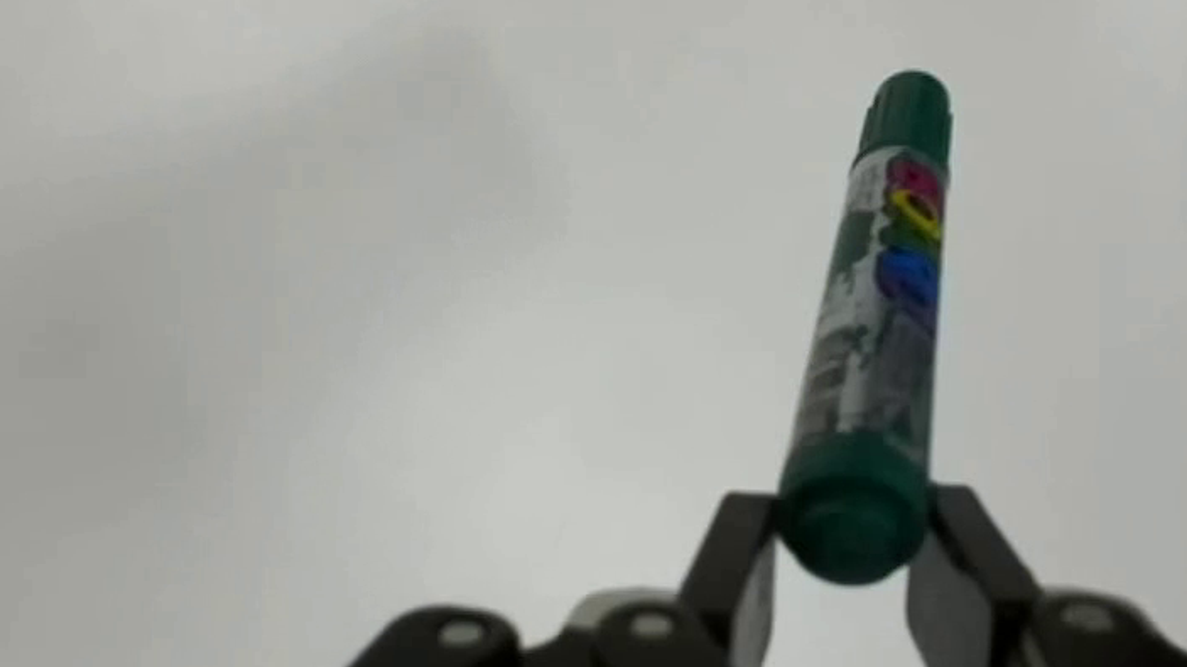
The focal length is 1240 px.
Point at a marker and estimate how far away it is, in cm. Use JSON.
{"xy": [856, 463], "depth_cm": 15.2}
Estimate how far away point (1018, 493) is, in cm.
48.6
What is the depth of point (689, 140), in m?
0.339
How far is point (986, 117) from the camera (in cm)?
41.1
